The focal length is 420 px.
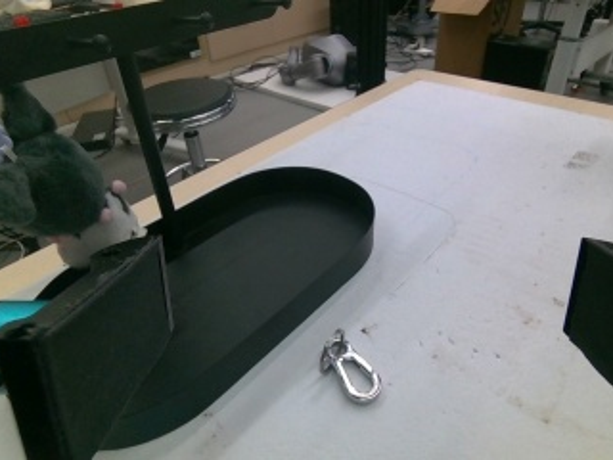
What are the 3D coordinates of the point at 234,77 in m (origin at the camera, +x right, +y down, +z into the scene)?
(-0.464, -0.989, 2.721)

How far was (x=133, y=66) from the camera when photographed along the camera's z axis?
0.893ft

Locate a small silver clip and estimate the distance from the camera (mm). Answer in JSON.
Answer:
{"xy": [355, 370], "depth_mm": 266}

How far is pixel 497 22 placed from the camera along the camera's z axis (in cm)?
211.2

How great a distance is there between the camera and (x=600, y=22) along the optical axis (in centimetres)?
207.3

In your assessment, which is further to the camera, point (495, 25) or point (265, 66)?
point (265, 66)

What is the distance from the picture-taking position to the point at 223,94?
4.051 ft

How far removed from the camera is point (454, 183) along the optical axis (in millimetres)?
434

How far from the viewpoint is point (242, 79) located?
2.684 m

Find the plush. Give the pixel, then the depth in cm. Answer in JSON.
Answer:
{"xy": [43, 192], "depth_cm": 23.7}

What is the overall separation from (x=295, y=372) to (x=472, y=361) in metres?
0.114

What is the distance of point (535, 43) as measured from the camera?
6.398ft

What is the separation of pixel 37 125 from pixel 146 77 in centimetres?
261.4

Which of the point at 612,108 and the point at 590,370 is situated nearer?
the point at 590,370

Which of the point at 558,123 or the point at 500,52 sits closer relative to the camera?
the point at 558,123

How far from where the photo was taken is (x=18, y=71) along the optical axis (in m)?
0.224

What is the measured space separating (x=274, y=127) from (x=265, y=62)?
1065 mm

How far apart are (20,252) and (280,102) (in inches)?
58.81

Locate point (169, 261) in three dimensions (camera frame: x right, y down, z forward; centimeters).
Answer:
(-11.7, 2.7, 36.2)
